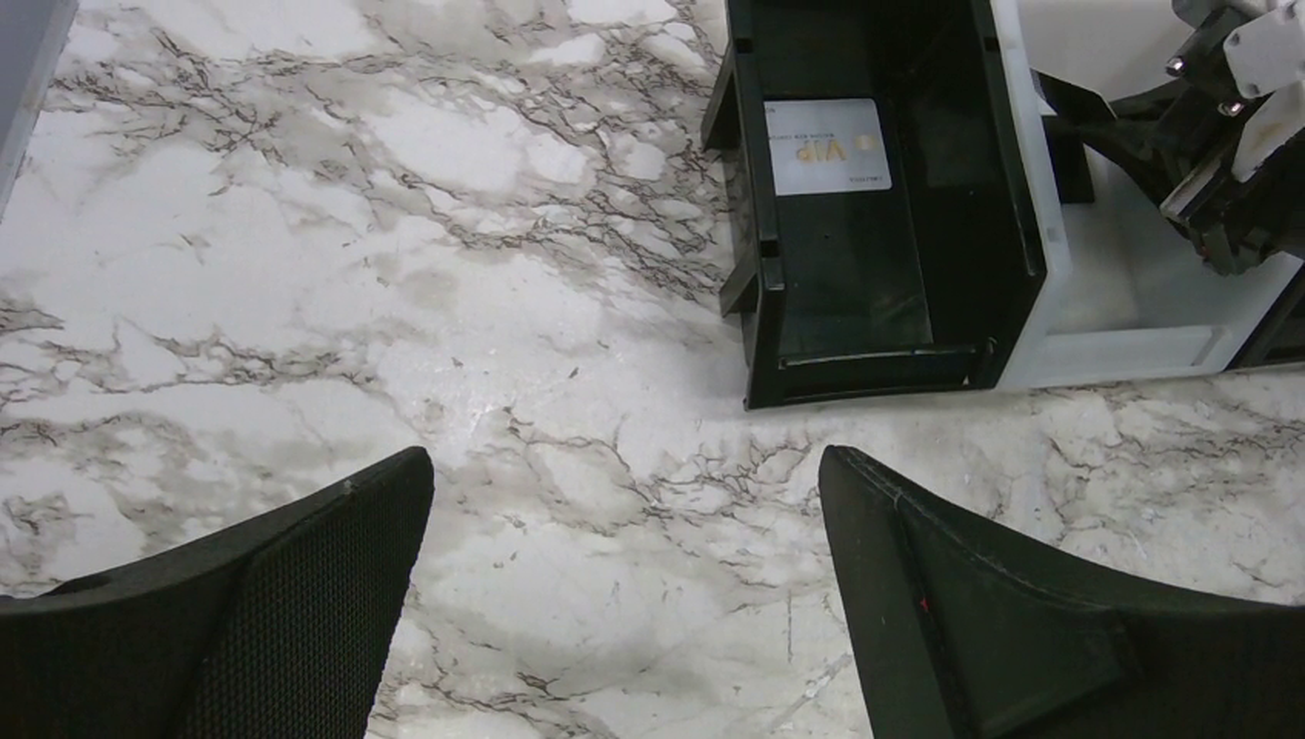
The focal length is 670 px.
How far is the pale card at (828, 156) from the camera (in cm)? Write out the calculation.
Actual size ≈ 5.2 cm
Edges: (825, 100), (831, 193)
Size in the image = √((831 - 825)² + (193 - 100)²) = 93 px
Depth = focal length · actual size / size in the image = 670 · 5.2 / 93 = 37.5 cm
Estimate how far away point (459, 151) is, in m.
0.337
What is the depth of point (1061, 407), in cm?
34.5
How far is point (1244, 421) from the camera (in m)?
0.355
